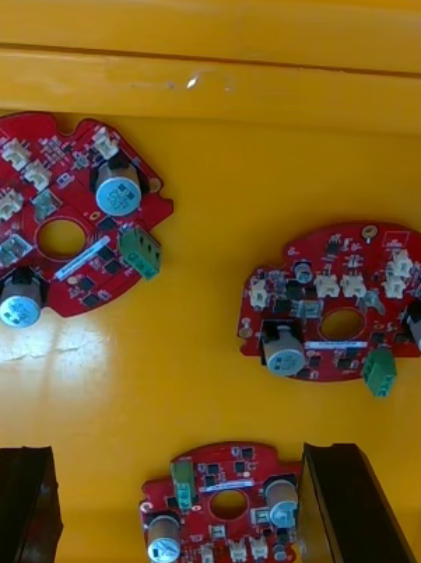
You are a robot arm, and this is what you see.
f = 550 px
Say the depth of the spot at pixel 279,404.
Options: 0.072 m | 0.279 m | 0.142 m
0.279 m

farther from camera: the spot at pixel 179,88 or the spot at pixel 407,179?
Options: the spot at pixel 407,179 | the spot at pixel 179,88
the spot at pixel 407,179

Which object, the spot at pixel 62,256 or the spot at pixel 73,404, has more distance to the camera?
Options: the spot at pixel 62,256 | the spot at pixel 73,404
the spot at pixel 73,404

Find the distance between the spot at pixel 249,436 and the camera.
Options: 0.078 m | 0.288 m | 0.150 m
0.288 m

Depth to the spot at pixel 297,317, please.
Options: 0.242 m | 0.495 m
0.242 m

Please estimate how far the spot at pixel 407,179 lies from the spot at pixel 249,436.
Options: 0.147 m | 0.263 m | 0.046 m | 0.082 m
0.147 m

